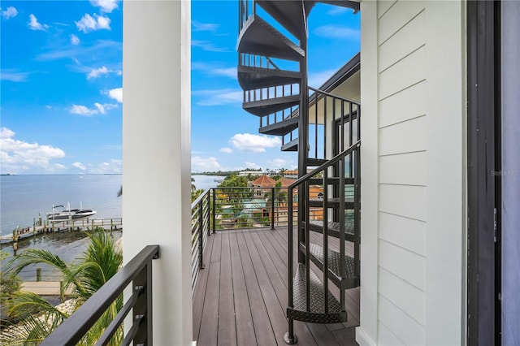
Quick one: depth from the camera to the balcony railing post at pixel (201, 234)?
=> About 3.63 metres.
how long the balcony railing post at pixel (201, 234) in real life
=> It measures roughly 1.00 metres.
